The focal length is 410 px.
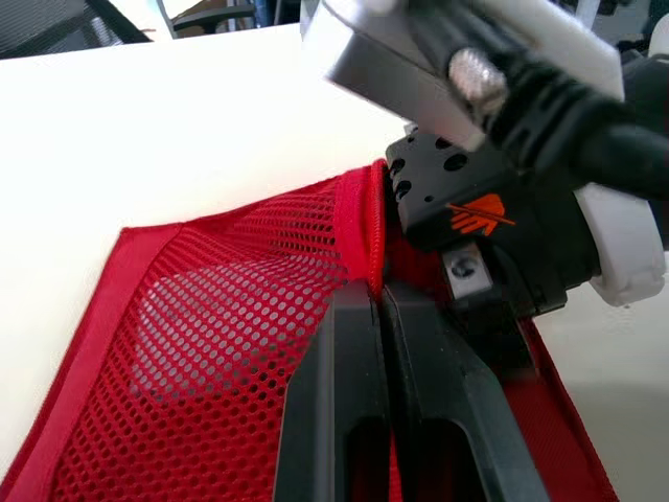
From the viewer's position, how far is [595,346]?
0.151 meters

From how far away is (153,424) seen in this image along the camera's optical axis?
112 mm

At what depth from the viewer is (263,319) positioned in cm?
11.9

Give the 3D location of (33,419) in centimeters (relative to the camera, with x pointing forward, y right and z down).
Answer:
(14.8, -11.0, 6.1)

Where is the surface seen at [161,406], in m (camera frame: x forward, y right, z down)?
(0.116, -0.049, 0.044)

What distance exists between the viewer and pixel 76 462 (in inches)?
4.68

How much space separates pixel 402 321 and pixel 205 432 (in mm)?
67

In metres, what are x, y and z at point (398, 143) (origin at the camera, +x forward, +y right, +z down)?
(0.118, 0.018, -0.031)

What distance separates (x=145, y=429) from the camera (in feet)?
0.375

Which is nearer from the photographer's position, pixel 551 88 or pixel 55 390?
pixel 551 88

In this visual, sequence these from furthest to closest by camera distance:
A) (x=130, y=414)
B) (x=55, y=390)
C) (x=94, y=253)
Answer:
(x=94, y=253) → (x=55, y=390) → (x=130, y=414)

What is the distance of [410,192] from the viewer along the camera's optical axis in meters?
0.103

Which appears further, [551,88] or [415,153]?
[415,153]

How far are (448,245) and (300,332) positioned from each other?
0.045 metres

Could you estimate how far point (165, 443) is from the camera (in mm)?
108

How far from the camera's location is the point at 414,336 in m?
0.067

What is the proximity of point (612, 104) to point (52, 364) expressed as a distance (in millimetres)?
200

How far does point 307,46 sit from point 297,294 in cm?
7.0

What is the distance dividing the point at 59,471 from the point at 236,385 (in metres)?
0.062

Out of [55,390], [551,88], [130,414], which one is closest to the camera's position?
[551,88]

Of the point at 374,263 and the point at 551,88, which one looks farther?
the point at 374,263

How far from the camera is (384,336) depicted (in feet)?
0.250

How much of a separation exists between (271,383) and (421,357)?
0.058 m
